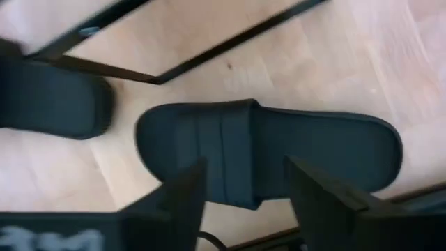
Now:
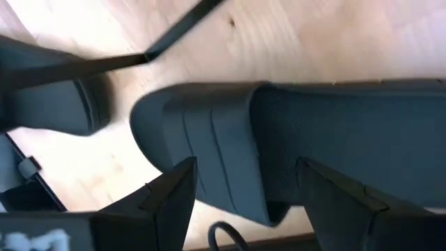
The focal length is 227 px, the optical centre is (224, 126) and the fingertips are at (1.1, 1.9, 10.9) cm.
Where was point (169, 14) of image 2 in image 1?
[184, 54]
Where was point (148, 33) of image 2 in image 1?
[164, 64]
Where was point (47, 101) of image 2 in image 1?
[46, 101]
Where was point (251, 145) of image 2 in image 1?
[250, 146]
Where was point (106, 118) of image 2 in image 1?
[105, 126]
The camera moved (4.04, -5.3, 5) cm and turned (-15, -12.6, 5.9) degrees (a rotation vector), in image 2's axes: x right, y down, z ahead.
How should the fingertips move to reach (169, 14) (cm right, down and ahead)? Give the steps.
Same point in image 1: (184, 54)
Lens distortion: small
Without the rotation = (184, 54) rotated by (15, 12.6, -5.9) degrees = (221, -14)
Shift in x = 221 − 169 = 52 px
Pixels from centre = 221 − 224 = -3 px
Depth = (focal length × move right − pixels from centre × move ahead) ÷ shift = (227 × 4.04 − (-3) × 5) ÷ 52 = (917.08 − (-15)) ÷ 52 = 932.08 ÷ 52 = 17.9 cm
Right of the camera = (x − centre x) × depth ÷ focal length = (169 − 224) × 17.9 ÷ 227 = -4.3 cm
Down from the camera = (y − centre y) × depth ÷ focal length = (14 − 126) × 17.9 ÷ 227 = -8.8 cm
Offset = (right, down, depth) − fingertips = (-4.3, -8.8, 17.9) − (1.1, 1.9, 10.9) = (-5.4, -10.7, 7.0) cm
Would the fingertips close on that exact spot? no
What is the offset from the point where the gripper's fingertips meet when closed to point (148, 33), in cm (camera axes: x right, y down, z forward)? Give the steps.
Same point in image 1: (164, 64)
Lens distortion: small
Without the rotation = (164, 64) rotated by (15, 12.6, -5.9) degrees = (202, 2)
Shift in x = 202 − 148 = 54 px
Pixels from centre = 202 − 224 = -22 px
Depth = (focal length × move right − pixels from centre × move ahead) ÷ shift = (227 × 4.04 − (-22) × 5) ÷ 54 = (917.08 − (-110)) ÷ 54 = 1027.08 ÷ 54 = 19.0 cm
Right of the camera ≈ -6.5 cm
Down from the camera ≈ -8.0 cm
Offset = (right, down, depth) − fingertips = (-6.5, -8.0, 19.0) − (1.1, 1.9, 10.9) = (-7.6, -9.9, 8.1) cm
Would the fingertips close on that exact spot? no
